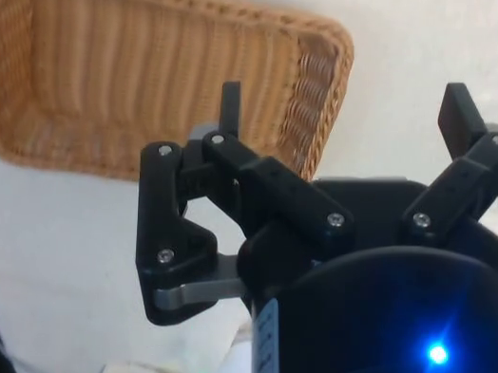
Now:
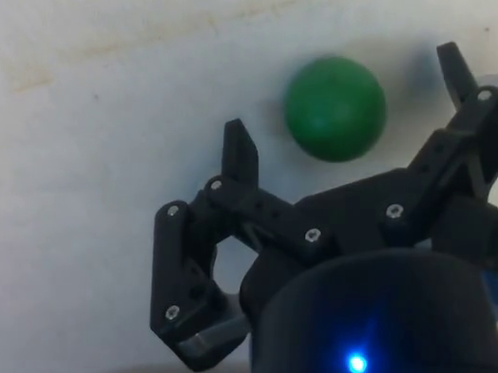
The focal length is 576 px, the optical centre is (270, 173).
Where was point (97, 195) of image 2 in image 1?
out of view
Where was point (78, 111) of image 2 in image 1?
out of view
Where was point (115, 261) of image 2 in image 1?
out of view
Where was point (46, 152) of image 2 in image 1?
out of view
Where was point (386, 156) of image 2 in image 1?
out of view
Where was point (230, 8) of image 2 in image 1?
out of view
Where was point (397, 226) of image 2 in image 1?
moved
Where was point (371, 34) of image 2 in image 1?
out of view
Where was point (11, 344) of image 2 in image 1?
out of view
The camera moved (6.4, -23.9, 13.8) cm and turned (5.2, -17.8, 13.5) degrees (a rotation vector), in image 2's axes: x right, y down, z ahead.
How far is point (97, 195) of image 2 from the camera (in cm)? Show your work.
In image 1: out of view, so can't triangulate
Depth ~ 28.7 cm
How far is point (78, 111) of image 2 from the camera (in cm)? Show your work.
In image 1: out of view, so can't triangulate
Depth ~ 26.1 cm
